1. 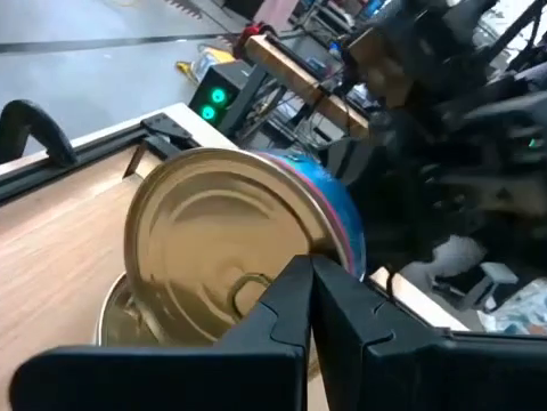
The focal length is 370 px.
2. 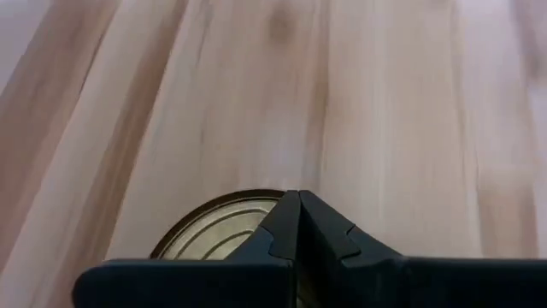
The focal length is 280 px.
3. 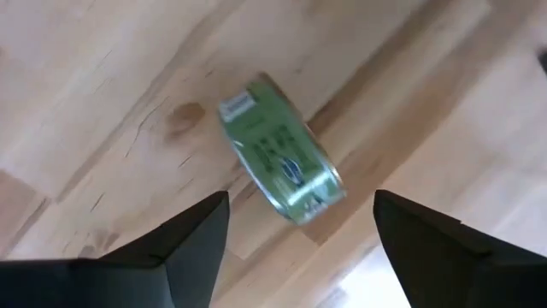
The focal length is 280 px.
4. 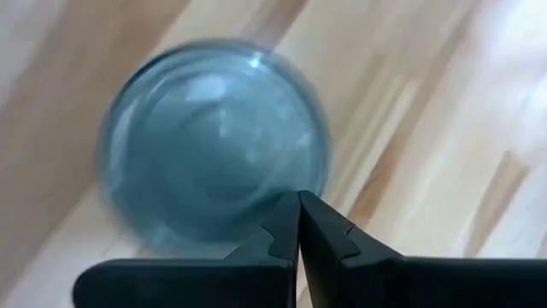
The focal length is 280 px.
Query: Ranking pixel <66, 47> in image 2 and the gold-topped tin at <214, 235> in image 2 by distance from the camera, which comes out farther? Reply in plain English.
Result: Between the gold-topped tin at <214, 235> in image 2 and pixel <66, 47> in image 2, the one that lies farther from the camera is pixel <66, 47> in image 2.
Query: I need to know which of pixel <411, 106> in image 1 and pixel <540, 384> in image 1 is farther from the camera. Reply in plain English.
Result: Depth comparison of pixel <411, 106> in image 1 and pixel <540, 384> in image 1: the farther is pixel <411, 106> in image 1.
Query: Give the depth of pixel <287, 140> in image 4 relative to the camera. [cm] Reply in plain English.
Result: From the lens, pixel <287, 140> in image 4 is about 13.6 cm away.
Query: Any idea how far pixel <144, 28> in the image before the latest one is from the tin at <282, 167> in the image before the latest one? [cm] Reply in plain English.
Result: The segment joining pixel <144, 28> in the image before the latest one and the tin at <282, 167> in the image before the latest one has a length of 12.8 cm.
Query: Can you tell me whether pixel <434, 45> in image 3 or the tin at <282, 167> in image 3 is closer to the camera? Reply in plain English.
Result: Looking at pixel <434, 45> in image 3 and the tin at <282, 167> in image 3, what sits nearer the lens is the tin at <282, 167> in image 3.
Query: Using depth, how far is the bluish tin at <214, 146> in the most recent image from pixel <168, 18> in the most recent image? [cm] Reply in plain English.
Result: As the crow flies, the bluish tin at <214, 146> in the most recent image to pixel <168, 18> in the most recent image is 5.9 cm.
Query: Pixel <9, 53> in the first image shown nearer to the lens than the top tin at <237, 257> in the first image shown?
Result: no
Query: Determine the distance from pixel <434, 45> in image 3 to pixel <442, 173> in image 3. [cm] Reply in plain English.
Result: The distance of pixel <434, 45> in image 3 from pixel <442, 173> in image 3 is about 10.9 cm.
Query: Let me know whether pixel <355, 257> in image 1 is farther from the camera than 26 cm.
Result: no
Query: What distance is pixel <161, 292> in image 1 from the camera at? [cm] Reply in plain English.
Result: Relative to the camera, pixel <161, 292> in image 1 sits at a depth of 13.6 cm.
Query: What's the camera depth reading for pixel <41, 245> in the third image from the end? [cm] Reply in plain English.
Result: Along the camera's viewing axis, pixel <41, 245> in the third image from the end is 12.8 cm out.
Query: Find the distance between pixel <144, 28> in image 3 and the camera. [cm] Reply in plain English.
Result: The distance from the camera to pixel <144, 28> in image 3 is 17.1 cm.
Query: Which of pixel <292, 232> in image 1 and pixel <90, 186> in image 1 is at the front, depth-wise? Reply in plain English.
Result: Of pixel <292, 232> in image 1 and pixel <90, 186> in image 1, the lower depth value goes to pixel <292, 232> in image 1.
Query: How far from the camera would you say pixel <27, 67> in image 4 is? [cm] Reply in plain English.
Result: Measured from the camera, pixel <27, 67> in image 4 is 10.4 cm away.
